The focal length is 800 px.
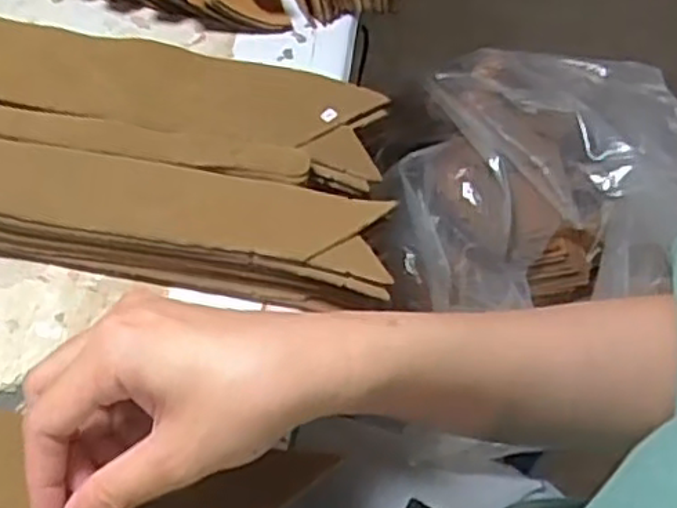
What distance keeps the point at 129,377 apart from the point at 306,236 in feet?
0.367

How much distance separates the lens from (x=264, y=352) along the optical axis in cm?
28.2

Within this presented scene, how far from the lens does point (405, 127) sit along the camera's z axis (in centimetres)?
71.8

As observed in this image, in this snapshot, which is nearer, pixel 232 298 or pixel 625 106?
pixel 232 298

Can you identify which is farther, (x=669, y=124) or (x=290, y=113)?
(x=669, y=124)

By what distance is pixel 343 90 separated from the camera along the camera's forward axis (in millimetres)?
408

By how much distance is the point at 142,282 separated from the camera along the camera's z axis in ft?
1.208

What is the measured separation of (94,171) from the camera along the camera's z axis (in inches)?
14.04

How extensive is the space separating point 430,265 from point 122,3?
303 mm

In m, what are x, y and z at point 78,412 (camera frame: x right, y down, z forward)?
(-0.090, 0.054, 0.278)

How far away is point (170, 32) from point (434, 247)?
27.3 centimetres

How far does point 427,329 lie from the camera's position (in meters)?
0.317

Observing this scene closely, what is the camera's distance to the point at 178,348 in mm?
280

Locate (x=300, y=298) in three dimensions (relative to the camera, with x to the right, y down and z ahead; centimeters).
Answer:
(-1.8, 2.0, 36.8)

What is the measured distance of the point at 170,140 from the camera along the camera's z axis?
1.217 feet

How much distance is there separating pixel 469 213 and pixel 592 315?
12.05 inches

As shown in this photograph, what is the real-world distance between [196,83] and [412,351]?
0.177 metres

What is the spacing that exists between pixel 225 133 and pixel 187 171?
0.028m

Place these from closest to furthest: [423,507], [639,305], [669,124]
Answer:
[639,305]
[423,507]
[669,124]

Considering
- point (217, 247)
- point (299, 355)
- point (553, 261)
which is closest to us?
point (299, 355)

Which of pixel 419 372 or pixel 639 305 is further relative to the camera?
pixel 639 305

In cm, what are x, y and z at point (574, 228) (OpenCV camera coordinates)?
(19.7, -2.3, 69.8)

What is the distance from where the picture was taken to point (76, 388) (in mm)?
276
